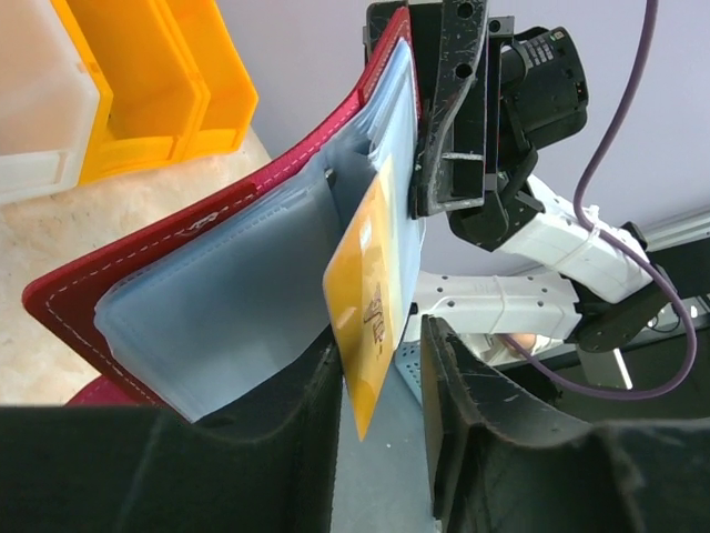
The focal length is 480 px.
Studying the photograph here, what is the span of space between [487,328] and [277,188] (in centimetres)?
42.2

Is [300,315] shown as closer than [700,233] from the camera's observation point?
Yes

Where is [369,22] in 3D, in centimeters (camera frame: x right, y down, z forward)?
(0.8, -12.3, 24.2)

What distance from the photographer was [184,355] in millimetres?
129

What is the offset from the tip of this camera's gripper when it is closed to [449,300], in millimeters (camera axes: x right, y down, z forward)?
(88, 16, 343)

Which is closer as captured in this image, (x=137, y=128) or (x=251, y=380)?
(x=251, y=380)

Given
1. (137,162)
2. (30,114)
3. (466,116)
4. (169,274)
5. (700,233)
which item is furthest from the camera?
(700,233)

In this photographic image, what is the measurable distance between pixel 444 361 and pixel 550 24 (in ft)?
2.149

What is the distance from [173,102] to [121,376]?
0.332 metres

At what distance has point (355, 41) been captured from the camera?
667 mm

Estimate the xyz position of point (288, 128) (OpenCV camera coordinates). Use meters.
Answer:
(-0.100, -0.212, 0.745)

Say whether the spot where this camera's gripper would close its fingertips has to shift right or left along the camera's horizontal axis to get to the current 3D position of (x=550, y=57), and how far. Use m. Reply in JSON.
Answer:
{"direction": "right", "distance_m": 0.113}

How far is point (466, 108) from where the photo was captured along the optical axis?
0.784 ft

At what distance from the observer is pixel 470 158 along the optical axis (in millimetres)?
236

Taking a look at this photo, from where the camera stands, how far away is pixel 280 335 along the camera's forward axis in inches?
5.98

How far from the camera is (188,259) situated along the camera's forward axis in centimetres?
11.7

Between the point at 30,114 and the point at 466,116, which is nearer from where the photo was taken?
the point at 466,116

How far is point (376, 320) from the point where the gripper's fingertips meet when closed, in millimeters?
5

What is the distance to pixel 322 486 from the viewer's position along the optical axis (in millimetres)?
92

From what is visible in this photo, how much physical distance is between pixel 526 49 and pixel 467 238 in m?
0.141

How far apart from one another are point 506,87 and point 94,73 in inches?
9.97

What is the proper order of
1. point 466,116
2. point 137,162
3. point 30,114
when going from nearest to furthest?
point 466,116, point 30,114, point 137,162

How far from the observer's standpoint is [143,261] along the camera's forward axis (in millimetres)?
114

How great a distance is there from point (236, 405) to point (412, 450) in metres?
0.803

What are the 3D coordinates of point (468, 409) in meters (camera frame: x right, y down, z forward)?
(0.019, 0.024, 0.080)

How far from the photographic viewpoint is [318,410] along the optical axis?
0.283 feet

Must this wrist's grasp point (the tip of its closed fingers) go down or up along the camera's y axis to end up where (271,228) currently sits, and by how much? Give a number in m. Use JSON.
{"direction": "up", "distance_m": 0.029}
